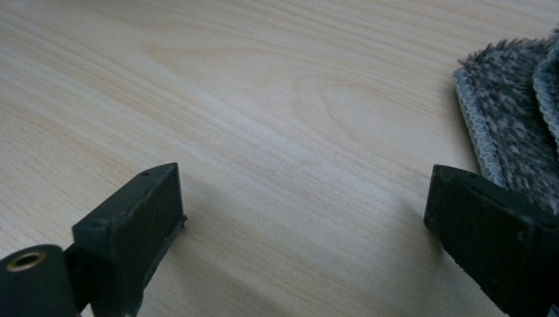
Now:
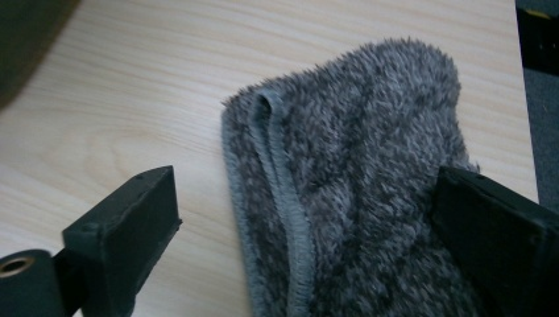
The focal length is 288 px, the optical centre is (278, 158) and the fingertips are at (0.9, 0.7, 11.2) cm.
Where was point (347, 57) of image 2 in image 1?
out of view
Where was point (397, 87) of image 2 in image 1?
out of view
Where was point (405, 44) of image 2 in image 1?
out of view
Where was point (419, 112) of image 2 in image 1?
out of view
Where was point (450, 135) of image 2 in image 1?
out of view
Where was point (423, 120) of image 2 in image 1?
out of view
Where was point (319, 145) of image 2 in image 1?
out of view
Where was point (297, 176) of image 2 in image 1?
out of view
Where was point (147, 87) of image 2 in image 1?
[351, 40]
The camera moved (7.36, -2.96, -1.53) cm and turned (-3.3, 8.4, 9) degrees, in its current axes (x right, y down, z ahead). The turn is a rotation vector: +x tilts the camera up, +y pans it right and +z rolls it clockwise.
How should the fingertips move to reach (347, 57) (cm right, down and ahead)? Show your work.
Match in image 1: out of view, so can't triangulate
Estimated depth ~ 13.5 cm
Right of the camera = (x - centre x) * depth / focal length = (347 - 278) * 13.5 / 288 = 3.2 cm
Down from the camera = (y - centre y) * depth / focal length = (57 - 158) * 13.5 / 288 = -4.7 cm
Offset = (right, down, depth) - fingertips = (3.2, -4.7, 13.5) - (0.9, 0.7, 11.2) = (2.3, -5.4, 2.3) cm
Between the fingers? no
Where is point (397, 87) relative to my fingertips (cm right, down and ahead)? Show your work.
Match in image 1: out of view, so can't triangulate
Estimated depth ~ 12.0 cm
Right of the camera = (x - centre x) * depth / focal length = (397 - 278) * 12.0 / 288 = 5.0 cm
Down from the camera = (y - centre y) * depth / focal length = (87 - 158) * 12.0 / 288 = -3.0 cm
Offset = (right, down, depth) - fingertips = (5.0, -3.0, 12.0) - (0.9, 0.7, 11.2) = (4.1, -3.7, 0.8) cm
Between the fingers? no
